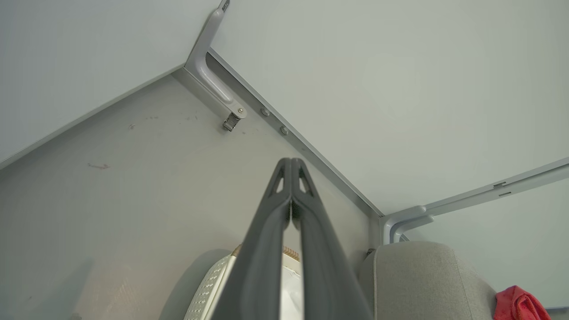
Q1. What's the camera's distance to the point at x=388, y=43? Measure in cm. Just the number.
A1. 48.1

Q2. What's the camera's distance to the point at x=181, y=91? Measure in cm. Just the number.
A2. 56.2

Q3. What's the camera's distance to the point at x=47, y=146? Measure in cm. Just the number.
A3. 33.8

Q4. What's the camera's distance to the point at x=290, y=47? Measure in cm. Just the number.
A4. 54.2

Q5. What's the camera's distance to the point at x=223, y=161? Measure in cm. Just the number.
A5. 55.7

